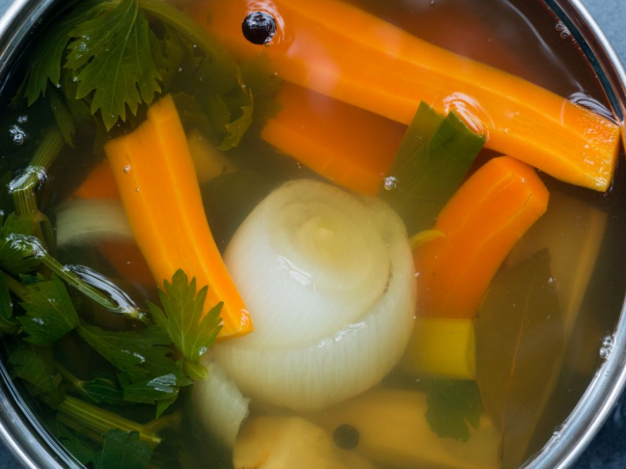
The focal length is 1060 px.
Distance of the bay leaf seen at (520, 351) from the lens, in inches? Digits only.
14.1

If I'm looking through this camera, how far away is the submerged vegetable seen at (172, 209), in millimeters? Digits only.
348

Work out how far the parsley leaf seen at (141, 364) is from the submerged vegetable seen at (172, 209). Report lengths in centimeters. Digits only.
5.1

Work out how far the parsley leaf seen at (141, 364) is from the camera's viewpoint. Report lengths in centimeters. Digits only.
34.5

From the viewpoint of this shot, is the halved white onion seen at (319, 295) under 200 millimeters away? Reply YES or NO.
NO

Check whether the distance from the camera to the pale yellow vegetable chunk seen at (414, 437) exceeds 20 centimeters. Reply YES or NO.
YES

